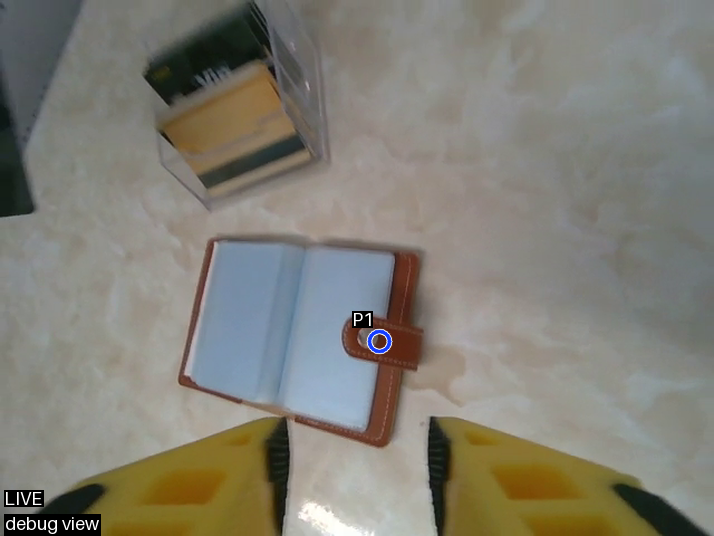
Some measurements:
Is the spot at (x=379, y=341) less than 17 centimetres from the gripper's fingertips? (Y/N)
Y.
